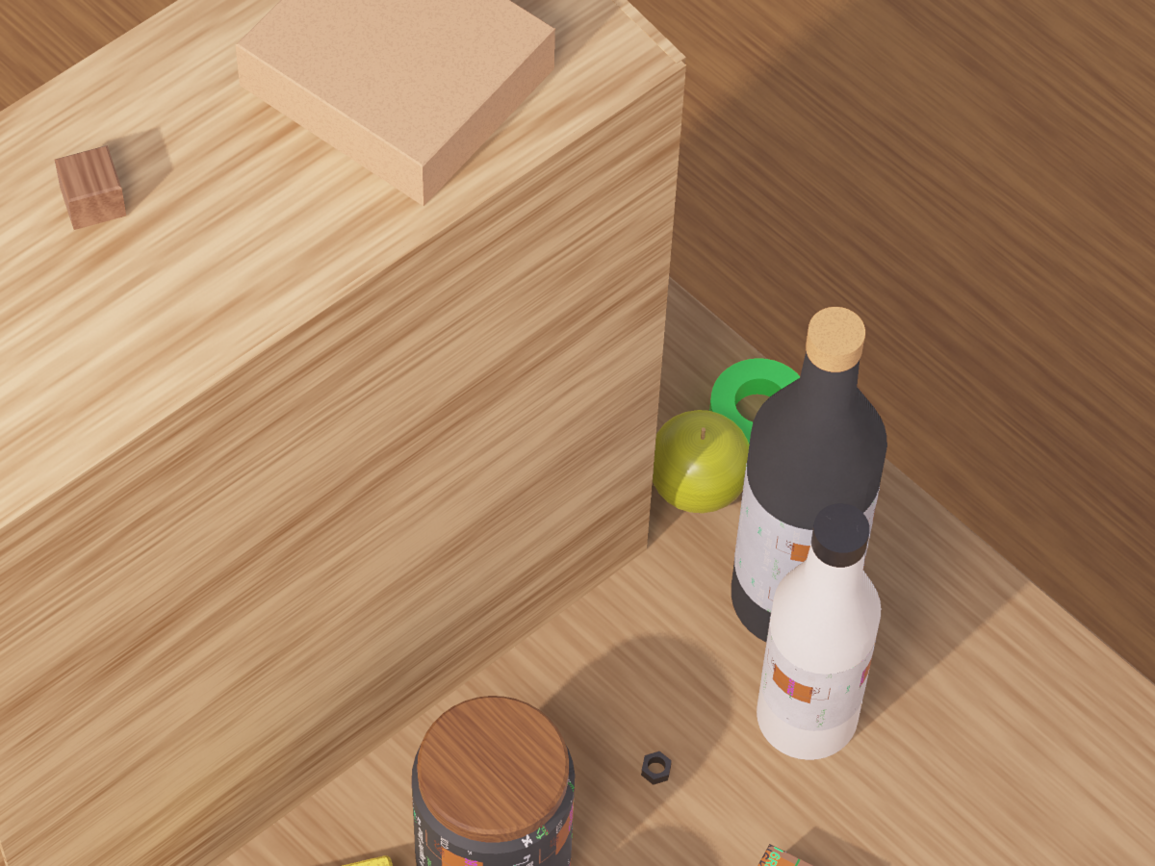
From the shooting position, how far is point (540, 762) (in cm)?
186.5

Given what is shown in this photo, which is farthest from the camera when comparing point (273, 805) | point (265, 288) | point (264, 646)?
point (273, 805)

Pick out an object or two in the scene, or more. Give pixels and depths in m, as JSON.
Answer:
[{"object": "jar", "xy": [493, 788], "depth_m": 1.857}, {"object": "box", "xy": [398, 78], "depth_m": 1.600}]

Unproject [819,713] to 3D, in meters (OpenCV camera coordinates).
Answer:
(0.138, 0.160, 1.958)

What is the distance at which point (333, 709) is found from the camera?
6.315 ft

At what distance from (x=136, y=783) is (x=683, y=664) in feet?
1.239

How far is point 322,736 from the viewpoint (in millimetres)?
1942

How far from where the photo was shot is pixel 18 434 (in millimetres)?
1540

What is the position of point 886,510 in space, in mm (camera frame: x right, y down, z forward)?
(189, 47, 2097)

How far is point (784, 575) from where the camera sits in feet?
6.292

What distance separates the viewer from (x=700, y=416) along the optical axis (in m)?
2.065

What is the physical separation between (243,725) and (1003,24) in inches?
65.72

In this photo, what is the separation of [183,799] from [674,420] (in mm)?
395

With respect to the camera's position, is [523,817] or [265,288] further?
[523,817]

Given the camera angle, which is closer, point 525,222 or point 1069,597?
point 525,222

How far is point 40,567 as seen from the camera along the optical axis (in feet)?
5.144

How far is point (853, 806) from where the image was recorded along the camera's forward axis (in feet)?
6.559

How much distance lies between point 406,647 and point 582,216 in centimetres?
34.5
